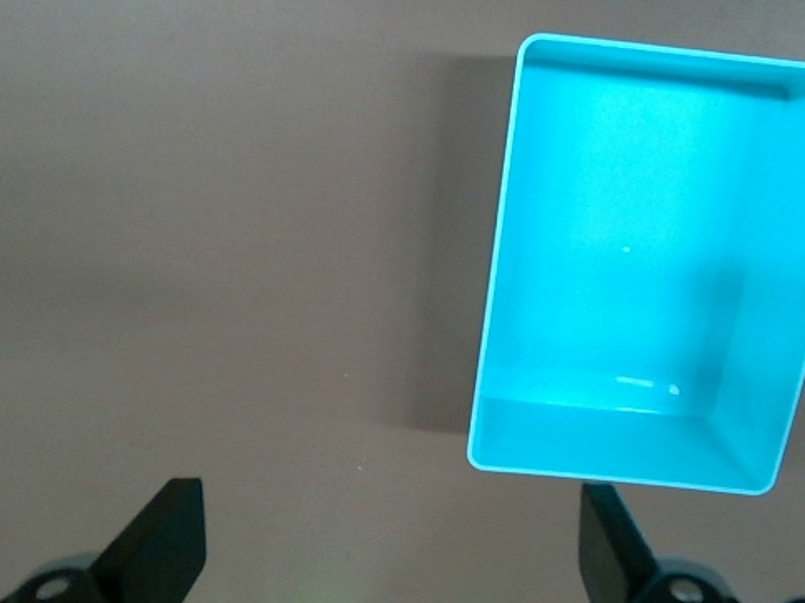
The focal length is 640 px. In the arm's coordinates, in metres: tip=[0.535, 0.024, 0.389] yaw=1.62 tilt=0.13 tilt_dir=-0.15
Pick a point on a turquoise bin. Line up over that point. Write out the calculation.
Turquoise bin: at (678, 192)
Going straight down, the gripper lands at: (435, 220)
Gap right in the image ≈ 0.203 m
Gap up in the image ≈ 0.022 m
Image right, in the arm's axes = (cos(yaw), sin(yaw)) = (cos(1.62), sin(1.62)) = (-0.049, 0.999)
Image up, in the arm's axes = (-sin(yaw), cos(yaw)) = (-0.999, -0.049)
Move = gap right * image right + gap up * image up = 0.203 * (-0.049, 0.999) + 0.022 * (-0.999, -0.049) = (-0.032, 0.202) m
Target = tip + move = (0.535, 0.024) + (-0.032, 0.202) = (0.503, 0.226) m
Distance to move = sqrt((-0.032)^2 + 0.202^2) = 0.205 m
Lined up before the move (within 0.02 m)? 0.205 >= 0.02, so no
